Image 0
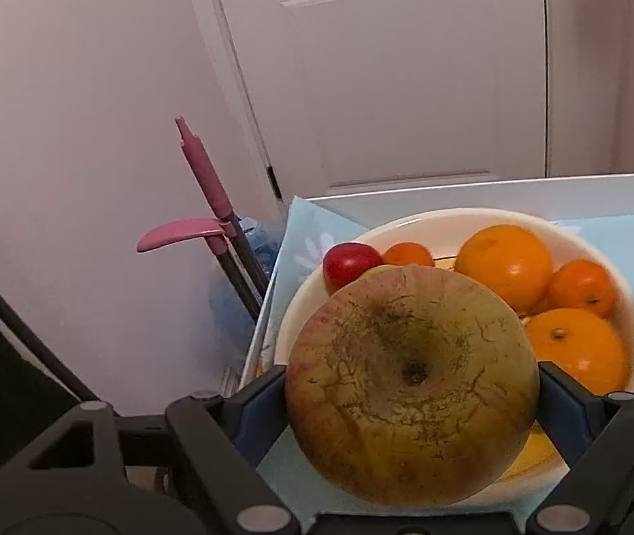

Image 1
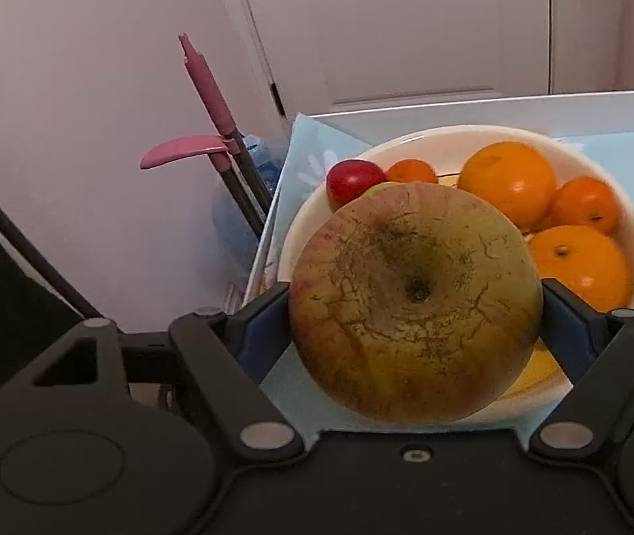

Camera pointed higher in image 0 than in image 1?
yes

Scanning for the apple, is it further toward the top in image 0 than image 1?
no

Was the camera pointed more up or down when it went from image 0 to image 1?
down

